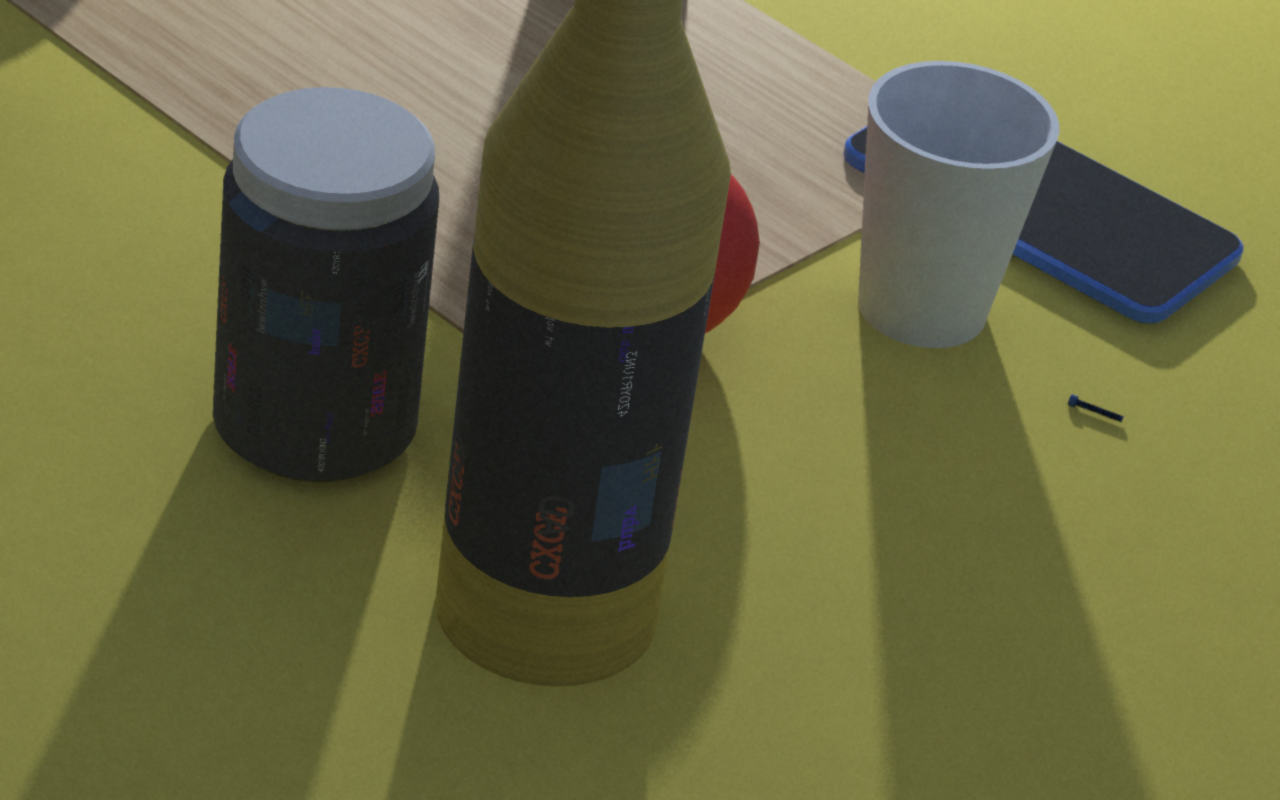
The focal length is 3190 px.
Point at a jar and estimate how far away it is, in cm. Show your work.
Position in the image: (324, 283)
Edge pixels: (315, 481), (337, 88)
Apparent size = sqrt((337 - 315)^2 + (481 - 88)^2) = 394 px
Real size: about 13.8 cm
Depth = focal length * real size / apparent size = 3190 * 13.8 / 394 = 111.7 cm
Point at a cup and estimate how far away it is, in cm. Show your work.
Position in the image: (943, 205)
Edge pixels: (951, 346), (966, 63)
Apparent size = sqrt((966 - 951)^2 + (346 - 63)^2) = 283 px
Real size: about 10.9 cm
Depth = focal length * real size / apparent size = 3190 * 10.9 / 283 = 122.9 cm
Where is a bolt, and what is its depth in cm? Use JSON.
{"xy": [1093, 408], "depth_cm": 120.8}
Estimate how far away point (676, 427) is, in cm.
101.0
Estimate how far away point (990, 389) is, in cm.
121.4
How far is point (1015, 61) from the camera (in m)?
1.405
